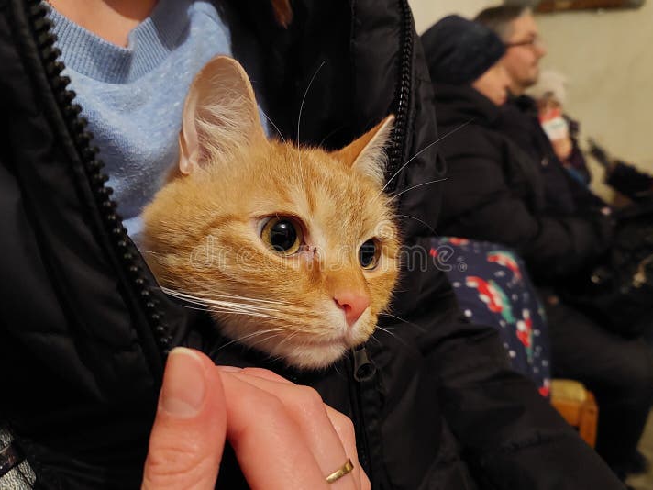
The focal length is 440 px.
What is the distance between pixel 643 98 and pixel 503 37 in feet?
5.64

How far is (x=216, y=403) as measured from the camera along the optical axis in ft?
1.22

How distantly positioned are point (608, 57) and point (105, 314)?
3935 millimetres

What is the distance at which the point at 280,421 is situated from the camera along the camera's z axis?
16.1 inches

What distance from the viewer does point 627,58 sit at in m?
3.19

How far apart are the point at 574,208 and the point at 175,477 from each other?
2.24m

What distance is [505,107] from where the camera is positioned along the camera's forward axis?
7.02 ft

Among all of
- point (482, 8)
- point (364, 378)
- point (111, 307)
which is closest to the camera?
point (111, 307)

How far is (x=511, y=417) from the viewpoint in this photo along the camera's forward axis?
756 millimetres

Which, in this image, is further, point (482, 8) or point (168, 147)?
point (482, 8)

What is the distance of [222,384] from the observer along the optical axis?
0.40 meters

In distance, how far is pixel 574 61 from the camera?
11.0ft

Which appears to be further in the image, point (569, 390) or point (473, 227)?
point (473, 227)

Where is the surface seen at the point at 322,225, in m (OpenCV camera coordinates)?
(-0.01, -0.03, 0.64)

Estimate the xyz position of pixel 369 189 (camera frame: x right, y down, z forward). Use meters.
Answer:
(0.07, -0.09, 0.75)

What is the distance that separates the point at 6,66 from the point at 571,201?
2286 mm

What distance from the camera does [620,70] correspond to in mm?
3231

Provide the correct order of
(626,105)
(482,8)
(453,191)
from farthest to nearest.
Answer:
(626,105) → (482,8) → (453,191)

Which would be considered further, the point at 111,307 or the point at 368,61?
the point at 368,61

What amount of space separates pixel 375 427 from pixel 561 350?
130 cm

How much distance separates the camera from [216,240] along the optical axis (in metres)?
0.57

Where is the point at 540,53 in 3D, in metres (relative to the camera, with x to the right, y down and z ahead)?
(1.19, -1.06, 2.43)

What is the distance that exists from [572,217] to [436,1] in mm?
1206
